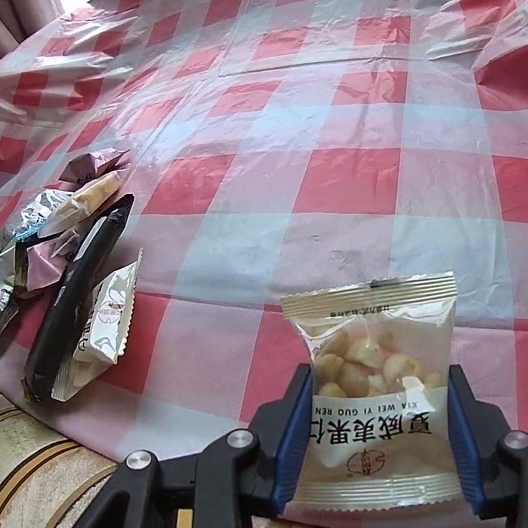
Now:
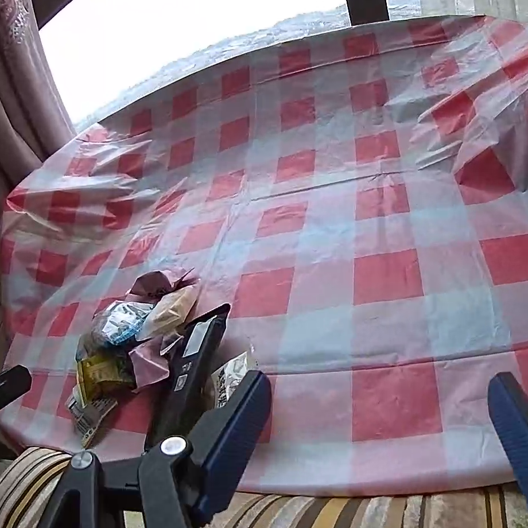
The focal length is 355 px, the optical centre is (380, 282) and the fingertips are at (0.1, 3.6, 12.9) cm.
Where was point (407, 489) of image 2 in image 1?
[297, 513]
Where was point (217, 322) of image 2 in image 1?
[115, 218]
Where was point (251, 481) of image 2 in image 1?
[108, 441]
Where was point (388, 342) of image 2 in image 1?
[326, 278]
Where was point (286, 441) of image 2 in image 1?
[157, 397]
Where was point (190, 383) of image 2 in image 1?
[66, 294]
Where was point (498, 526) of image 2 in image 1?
out of view
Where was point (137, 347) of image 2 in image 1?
[38, 244]
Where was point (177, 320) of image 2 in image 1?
[78, 213]
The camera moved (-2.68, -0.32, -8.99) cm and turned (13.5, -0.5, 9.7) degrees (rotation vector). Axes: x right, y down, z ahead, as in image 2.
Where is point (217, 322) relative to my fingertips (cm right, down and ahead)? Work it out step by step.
Match in image 1: (115, 218)
Lens distortion: too large to triangulate
Depth by eye ≈ 25.2 cm
Right of the camera ≈ -12.6 cm
Down from the camera ≈ 3.1 cm
From the fingertips = (right, down, depth) - fingertips = (-12.6, 3.1, 25.2) - (0.1, 3.6, 12.9) = (-12.7, -0.5, 12.3) cm
If I closed now, would that point be between the fingertips? no
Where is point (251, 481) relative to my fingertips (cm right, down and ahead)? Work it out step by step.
Match in image 1: (108, 441)
Lens distortion: too large to triangulate
Depth by eye ≈ 18.4 cm
Right of the camera ≈ -8.1 cm
Down from the camera ≈ 12.3 cm
From the fingertips = (right, down, depth) - fingertips = (-8.1, 12.3, 18.4) - (0.1, 3.6, 12.9) = (-8.2, 8.7, 5.5) cm
If I closed now, would that point be between the fingertips? no
